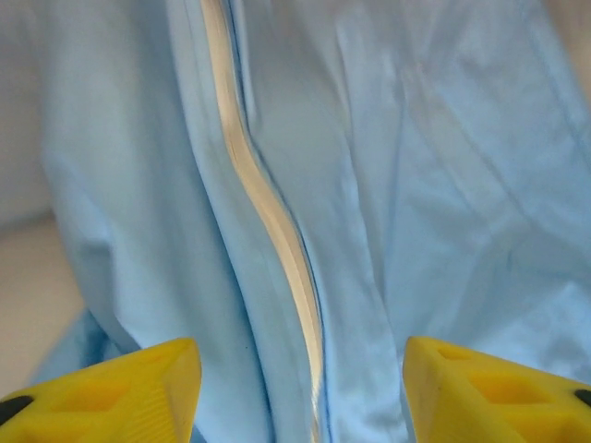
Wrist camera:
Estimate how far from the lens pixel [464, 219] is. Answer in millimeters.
236 millimeters.

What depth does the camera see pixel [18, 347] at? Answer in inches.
7.4 inches.

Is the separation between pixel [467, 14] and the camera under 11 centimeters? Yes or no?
No.

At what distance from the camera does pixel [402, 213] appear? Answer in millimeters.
228 millimeters.

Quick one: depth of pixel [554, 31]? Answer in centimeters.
28.2 centimeters.

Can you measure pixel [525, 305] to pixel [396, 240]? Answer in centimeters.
10.2 centimeters.

